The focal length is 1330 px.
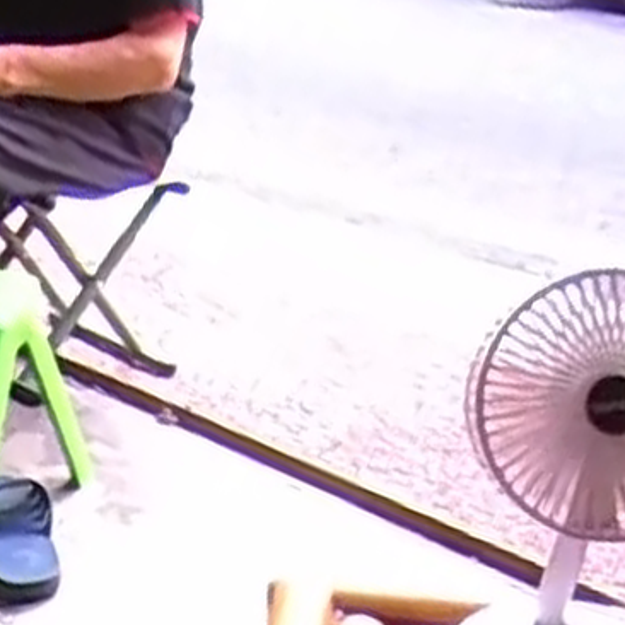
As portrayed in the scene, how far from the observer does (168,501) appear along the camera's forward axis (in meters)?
1.661

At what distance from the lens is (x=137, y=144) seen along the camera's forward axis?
1.825 metres

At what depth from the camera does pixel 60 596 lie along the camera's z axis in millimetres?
1415

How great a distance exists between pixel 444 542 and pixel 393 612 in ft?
1.964

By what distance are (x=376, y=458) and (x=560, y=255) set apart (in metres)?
0.967

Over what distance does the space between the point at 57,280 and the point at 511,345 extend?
1315 millimetres

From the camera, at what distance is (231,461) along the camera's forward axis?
1.724 meters

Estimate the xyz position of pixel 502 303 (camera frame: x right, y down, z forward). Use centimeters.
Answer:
(33.4, -1.4, 243.0)

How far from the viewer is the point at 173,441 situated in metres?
1.768

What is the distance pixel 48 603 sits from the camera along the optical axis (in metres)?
1.396

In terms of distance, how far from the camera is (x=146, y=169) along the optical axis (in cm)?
185.9

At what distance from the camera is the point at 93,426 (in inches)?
71.41

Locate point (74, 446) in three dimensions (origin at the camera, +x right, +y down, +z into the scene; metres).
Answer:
(-0.301, 0.169, 1.665)

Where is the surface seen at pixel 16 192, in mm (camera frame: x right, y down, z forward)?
(-389, -159, 1743)

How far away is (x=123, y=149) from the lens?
5.934 ft
